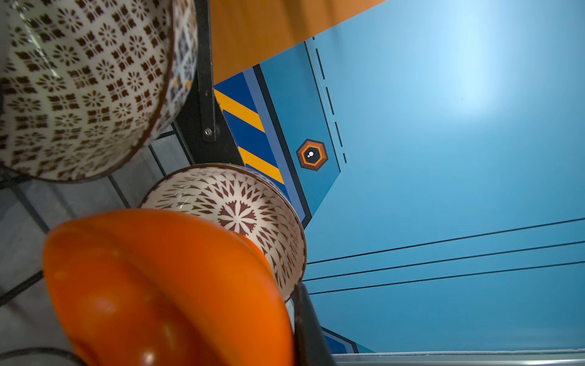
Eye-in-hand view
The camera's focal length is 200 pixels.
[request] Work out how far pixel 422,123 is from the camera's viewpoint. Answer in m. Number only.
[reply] 0.269
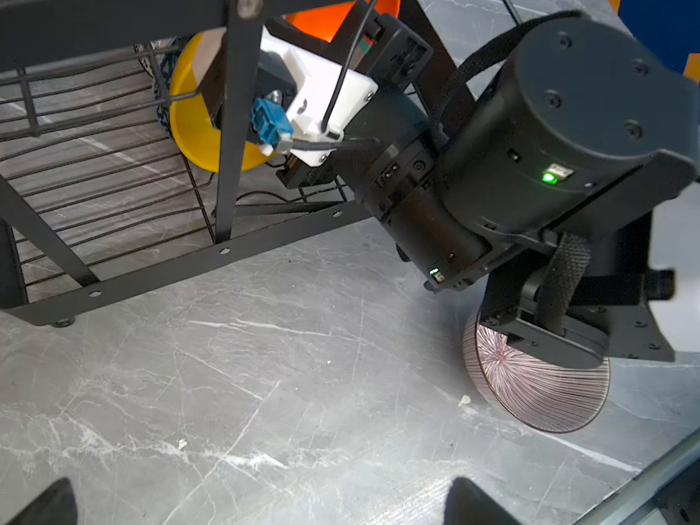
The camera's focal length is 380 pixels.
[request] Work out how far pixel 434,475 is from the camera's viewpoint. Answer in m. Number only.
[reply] 0.330
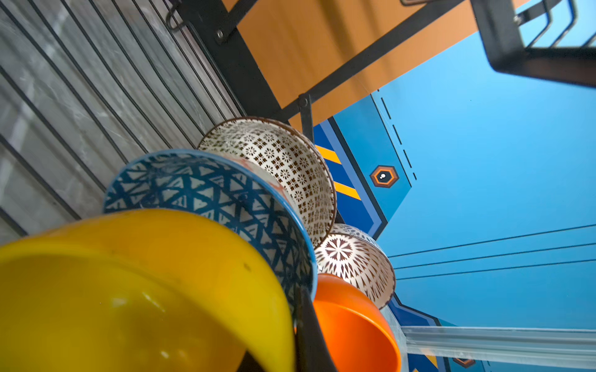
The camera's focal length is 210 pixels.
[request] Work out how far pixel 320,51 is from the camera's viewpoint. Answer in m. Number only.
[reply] 0.306
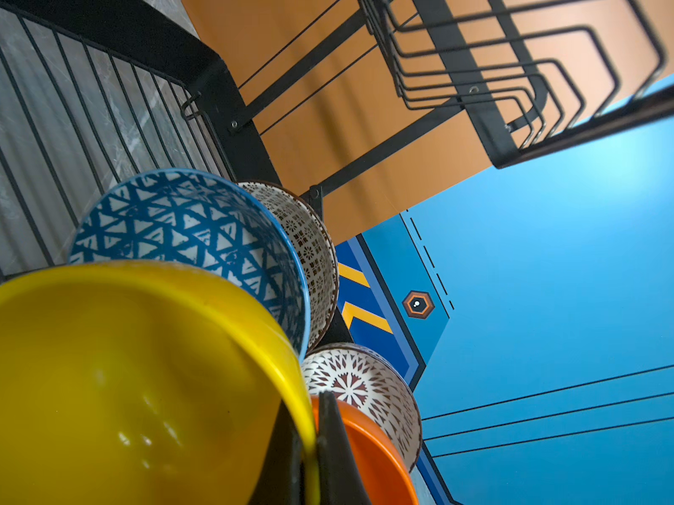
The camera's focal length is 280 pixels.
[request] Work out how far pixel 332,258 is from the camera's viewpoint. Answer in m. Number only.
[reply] 0.171
